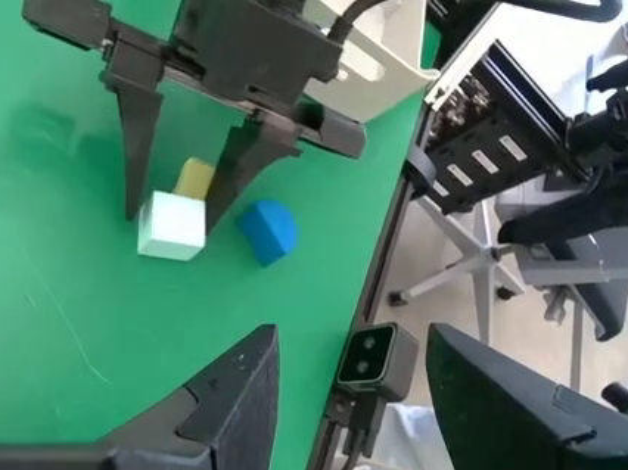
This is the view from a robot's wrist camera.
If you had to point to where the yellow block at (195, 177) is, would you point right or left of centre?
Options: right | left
left
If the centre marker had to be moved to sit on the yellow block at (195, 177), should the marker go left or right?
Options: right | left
left
